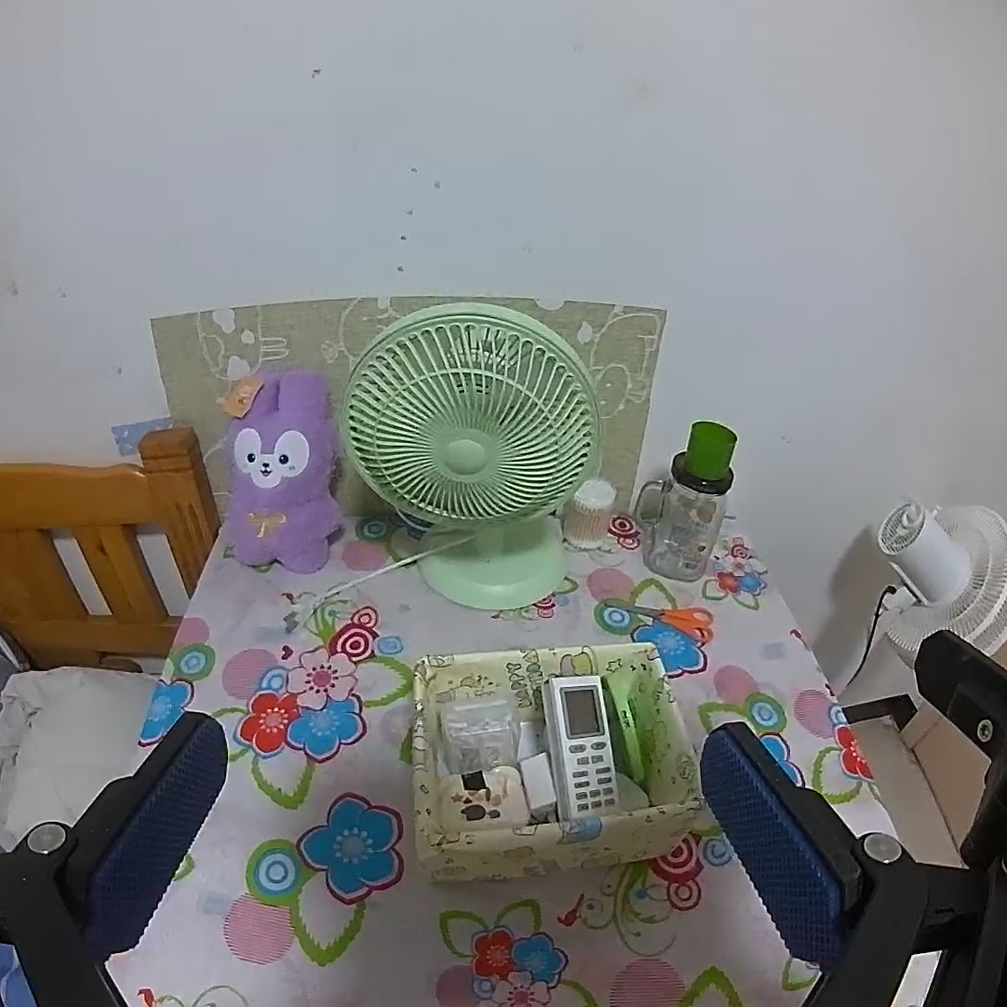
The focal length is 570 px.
**Question:** The green desk fan: how wide? Use centimetres.
**Answer:** Something like 21.4 centimetres.

**Question:** What is the direct line distance between the purple plush located at (x=285, y=514) and the patterned storage box located at (x=533, y=850)? Use centimetres.
**Answer:** Close to 43.8 centimetres.

**Question:** Give me the depth of the patterned storage box. Use centimetres.
**Answer:** That's 33.3 centimetres.

**Question:** Can u tell how long the purple plush is
Use centimetres.
**Answer:** Estimated 22.2 centimetres.

**Question:** Let me know the depth of the purple plush. Use centimetres.
**Answer:** Maybe 61.3 centimetres.

**Question:** camera to the green desk fan distance pls
Use centimetres.
**Answer:** Somewhere near 42.2 centimetres.

